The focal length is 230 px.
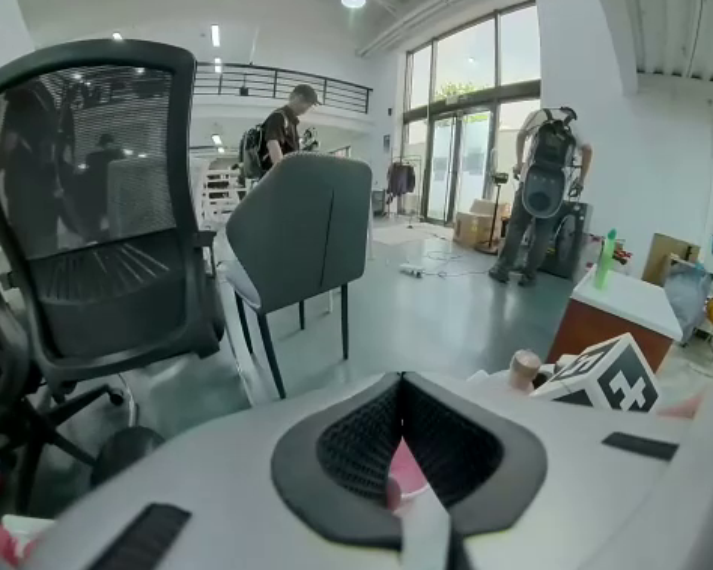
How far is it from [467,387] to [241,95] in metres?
5.60

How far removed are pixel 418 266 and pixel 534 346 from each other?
1.26 metres

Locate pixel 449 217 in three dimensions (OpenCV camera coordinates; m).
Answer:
(1.844, -1.363, 4.164)

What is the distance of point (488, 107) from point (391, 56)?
289.9 cm

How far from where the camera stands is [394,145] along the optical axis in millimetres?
4537

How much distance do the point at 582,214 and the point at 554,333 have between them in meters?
1.55

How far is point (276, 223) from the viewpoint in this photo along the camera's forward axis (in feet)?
1.64

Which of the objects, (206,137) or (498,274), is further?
(206,137)

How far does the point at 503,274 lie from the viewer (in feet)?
6.03

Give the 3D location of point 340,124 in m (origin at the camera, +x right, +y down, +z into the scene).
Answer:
(-0.490, -3.793, 4.659)

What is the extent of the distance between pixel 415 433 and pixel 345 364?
0.96 metres

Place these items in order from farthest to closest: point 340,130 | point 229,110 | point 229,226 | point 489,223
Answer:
point 340,130 → point 229,110 → point 489,223 → point 229,226

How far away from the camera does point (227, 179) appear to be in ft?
15.33

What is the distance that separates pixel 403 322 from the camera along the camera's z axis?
1.31 metres

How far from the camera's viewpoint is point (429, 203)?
177.70 inches

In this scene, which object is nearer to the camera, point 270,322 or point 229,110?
point 270,322

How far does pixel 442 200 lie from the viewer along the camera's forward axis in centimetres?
419.8

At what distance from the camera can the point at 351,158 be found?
21.30 inches

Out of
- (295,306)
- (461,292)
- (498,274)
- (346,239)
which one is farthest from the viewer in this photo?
(498,274)

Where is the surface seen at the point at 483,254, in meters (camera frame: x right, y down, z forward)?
(1.634, -0.375, 2.613)

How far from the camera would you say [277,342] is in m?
1.14

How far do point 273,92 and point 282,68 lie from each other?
57.7 centimetres

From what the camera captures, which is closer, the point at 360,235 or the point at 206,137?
the point at 360,235
